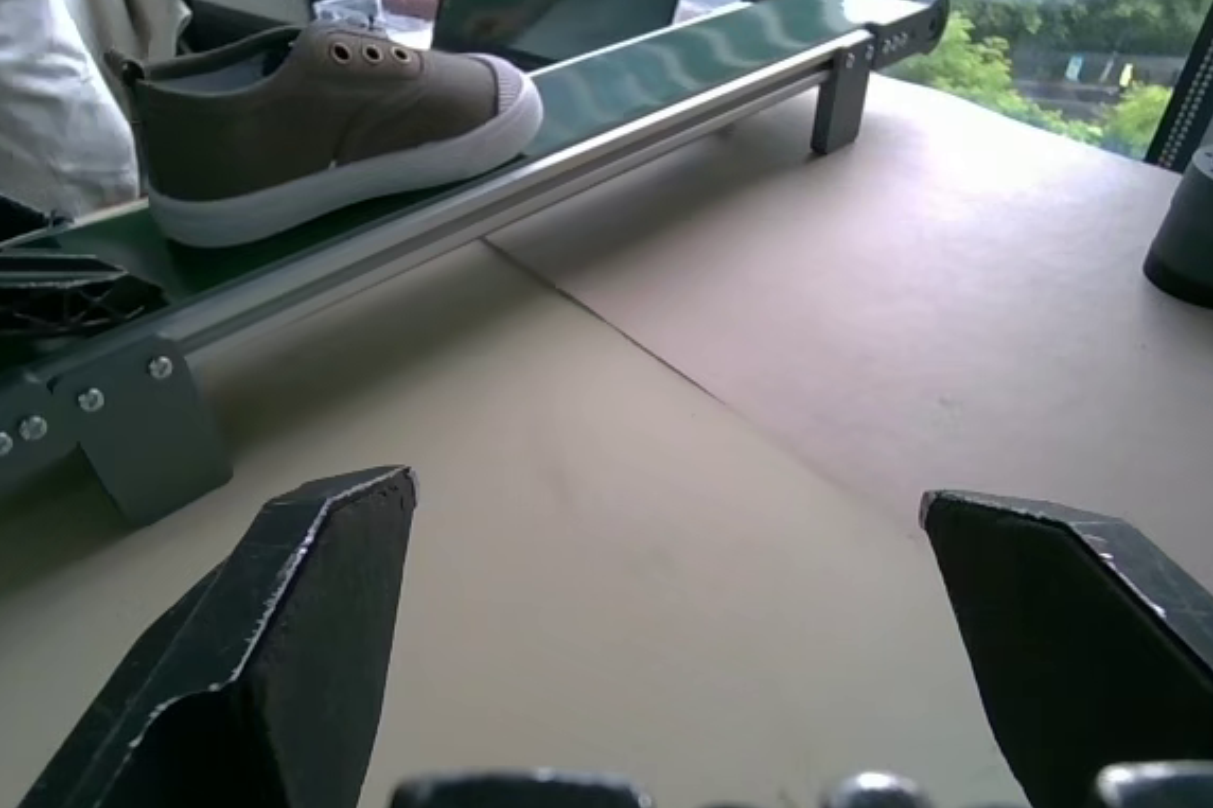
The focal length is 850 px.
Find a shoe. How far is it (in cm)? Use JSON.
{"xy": [317, 124], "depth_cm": 27.9}
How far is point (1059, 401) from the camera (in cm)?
31.0
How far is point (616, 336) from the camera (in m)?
0.355
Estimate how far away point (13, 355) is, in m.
0.235
